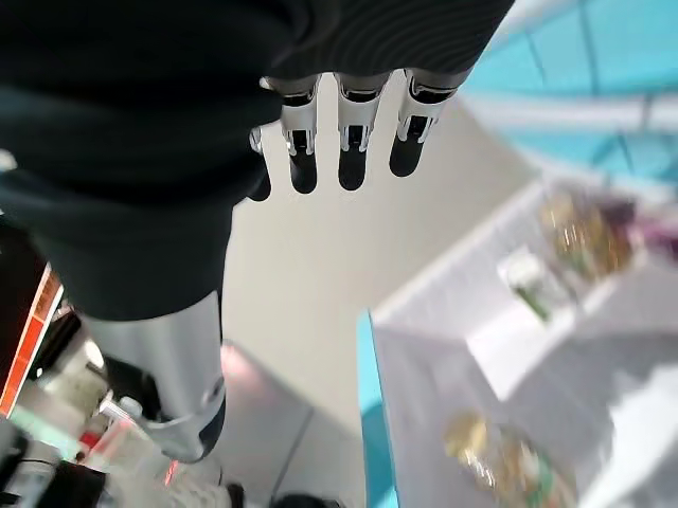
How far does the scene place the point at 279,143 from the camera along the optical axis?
616mm

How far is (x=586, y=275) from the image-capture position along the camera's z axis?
325mm

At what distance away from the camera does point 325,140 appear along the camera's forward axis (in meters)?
0.61

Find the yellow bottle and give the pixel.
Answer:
[481,446]

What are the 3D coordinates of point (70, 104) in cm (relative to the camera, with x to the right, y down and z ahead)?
(-3.3, -1.9, 4.1)

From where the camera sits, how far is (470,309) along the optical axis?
40.4 cm

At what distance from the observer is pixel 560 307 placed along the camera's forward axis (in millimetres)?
332

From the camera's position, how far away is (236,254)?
2.324 ft

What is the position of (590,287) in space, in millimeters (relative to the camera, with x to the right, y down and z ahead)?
(253, 29, 321)

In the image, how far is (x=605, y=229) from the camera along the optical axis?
0.31 metres

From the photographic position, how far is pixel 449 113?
22.84 inches
